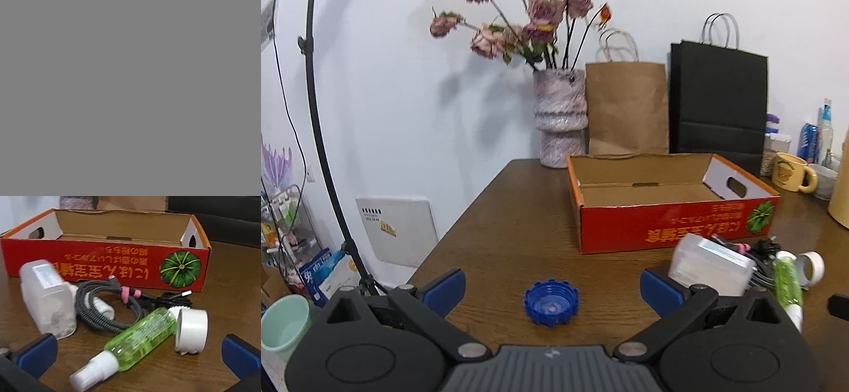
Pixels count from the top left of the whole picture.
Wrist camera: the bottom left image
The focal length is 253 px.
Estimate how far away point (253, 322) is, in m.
0.315
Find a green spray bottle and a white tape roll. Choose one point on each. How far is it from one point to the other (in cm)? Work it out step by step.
Green spray bottle: pixel (138, 342), depth ≈ 23.8 cm
White tape roll: pixel (191, 330), depth ≈ 24.0 cm
Difference in the image plane ≈ 5.3 cm
Depth difference = 24.0 - 23.8 = 0.2 cm
Total distance = √(difference in the image plane² + depth difference²) = √(5.3² + 0.2²) = 5.3 cm
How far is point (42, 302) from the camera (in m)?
0.243
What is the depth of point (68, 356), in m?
0.249
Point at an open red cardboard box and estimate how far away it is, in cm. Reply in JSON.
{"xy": [106, 265], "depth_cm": 37.4}
